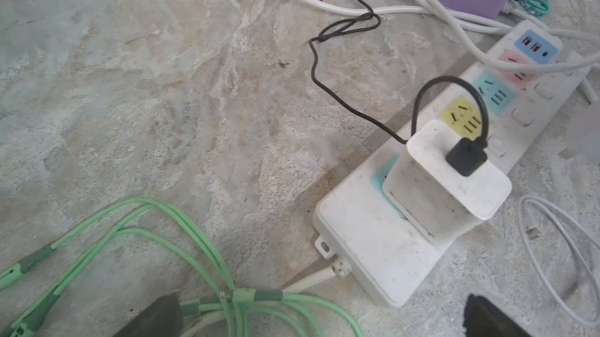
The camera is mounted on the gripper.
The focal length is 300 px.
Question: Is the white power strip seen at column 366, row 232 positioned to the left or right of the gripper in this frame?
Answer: right

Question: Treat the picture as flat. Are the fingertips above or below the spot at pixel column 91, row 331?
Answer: above

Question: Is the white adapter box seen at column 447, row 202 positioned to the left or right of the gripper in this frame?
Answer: right

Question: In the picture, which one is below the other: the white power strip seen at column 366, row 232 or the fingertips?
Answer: the fingertips

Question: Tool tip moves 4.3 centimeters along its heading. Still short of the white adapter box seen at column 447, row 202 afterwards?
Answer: yep

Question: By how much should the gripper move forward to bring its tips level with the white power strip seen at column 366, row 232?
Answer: approximately 0.090 meters

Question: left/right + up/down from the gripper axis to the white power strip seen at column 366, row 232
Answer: right: 0.032 meters, down: 0.053 meters

